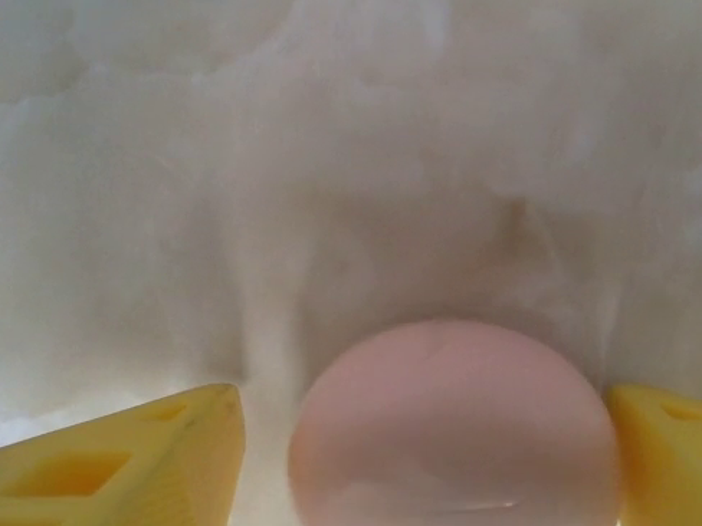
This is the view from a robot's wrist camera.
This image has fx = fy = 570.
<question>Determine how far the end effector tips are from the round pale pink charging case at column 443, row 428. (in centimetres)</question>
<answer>1.8</answer>
